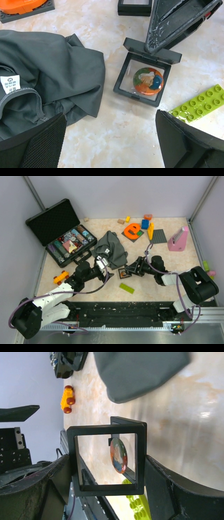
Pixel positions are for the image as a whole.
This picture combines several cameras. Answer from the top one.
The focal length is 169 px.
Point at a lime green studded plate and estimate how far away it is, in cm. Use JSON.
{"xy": [200, 103], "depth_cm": 26.1}
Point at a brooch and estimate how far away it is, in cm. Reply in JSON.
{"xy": [148, 80], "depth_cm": 24.1}
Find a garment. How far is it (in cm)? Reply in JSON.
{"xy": [23, 66], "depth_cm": 27.3}
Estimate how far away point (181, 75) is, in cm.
29.1
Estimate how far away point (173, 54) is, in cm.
19.2
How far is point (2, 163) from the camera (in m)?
0.065
